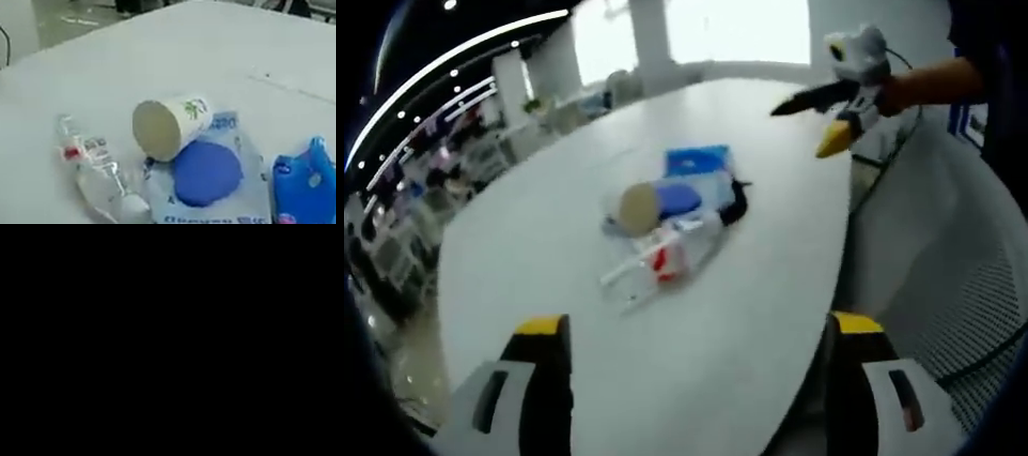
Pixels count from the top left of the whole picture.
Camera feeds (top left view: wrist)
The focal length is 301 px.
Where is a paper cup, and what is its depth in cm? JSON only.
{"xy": [174, 125], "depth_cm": 31.3}
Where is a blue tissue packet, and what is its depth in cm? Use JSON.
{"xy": [315, 193], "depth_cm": 27.1}
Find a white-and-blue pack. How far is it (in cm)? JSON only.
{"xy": [212, 186], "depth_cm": 29.2}
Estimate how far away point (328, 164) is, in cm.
27.7
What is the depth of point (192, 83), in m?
0.546
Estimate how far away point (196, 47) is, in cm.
70.0
